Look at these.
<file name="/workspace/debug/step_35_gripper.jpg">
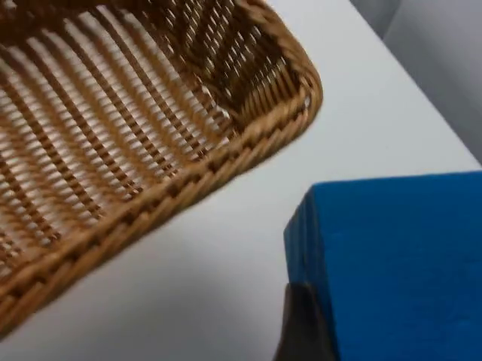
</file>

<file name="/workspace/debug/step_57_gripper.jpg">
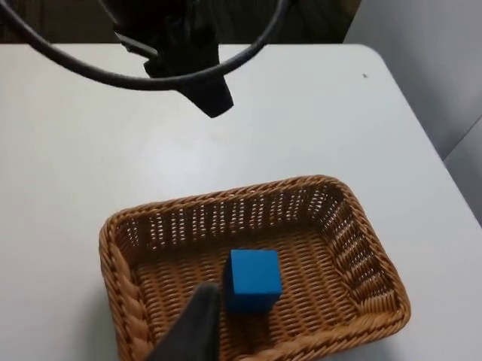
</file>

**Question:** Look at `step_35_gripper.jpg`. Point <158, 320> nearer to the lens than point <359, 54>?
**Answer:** yes

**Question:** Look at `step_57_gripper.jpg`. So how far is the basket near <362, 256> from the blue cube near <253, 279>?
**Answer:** Just about 0.148 m.

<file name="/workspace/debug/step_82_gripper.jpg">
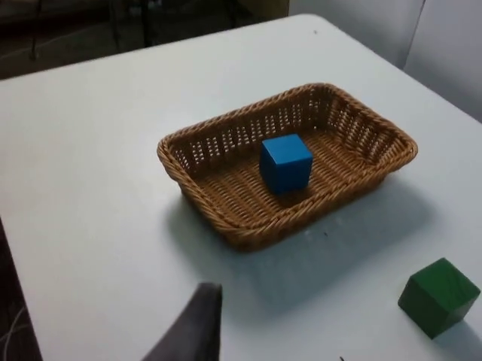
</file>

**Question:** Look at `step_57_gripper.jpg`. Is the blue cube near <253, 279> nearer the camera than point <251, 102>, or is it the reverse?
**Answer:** The blue cube near <253, 279> is closest.

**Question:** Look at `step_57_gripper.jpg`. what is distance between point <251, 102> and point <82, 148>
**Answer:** About 0.263 m, straight-line.

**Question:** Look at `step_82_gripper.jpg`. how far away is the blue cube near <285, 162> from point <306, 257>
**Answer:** They're about 0.117 m apart.

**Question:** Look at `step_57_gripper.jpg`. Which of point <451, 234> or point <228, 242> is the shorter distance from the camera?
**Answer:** Point <228, 242> is closer.

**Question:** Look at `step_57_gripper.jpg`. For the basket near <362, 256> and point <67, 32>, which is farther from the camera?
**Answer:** Farther: point <67, 32>

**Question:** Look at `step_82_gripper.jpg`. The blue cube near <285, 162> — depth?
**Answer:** I'd estimate 0.559 m.

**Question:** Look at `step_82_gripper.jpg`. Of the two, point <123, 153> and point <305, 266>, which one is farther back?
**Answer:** point <123, 153>

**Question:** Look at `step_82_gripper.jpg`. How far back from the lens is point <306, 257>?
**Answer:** Approximately 0.541 m.

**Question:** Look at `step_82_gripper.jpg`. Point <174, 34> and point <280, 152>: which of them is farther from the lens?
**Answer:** Point <174, 34> is deeper.

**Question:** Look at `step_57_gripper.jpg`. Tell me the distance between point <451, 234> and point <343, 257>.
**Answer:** Close to 0.193 m.

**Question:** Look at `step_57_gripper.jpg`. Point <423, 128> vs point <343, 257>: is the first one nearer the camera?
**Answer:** no

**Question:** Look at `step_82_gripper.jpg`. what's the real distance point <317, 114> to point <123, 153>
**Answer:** Roughly 0.295 m.

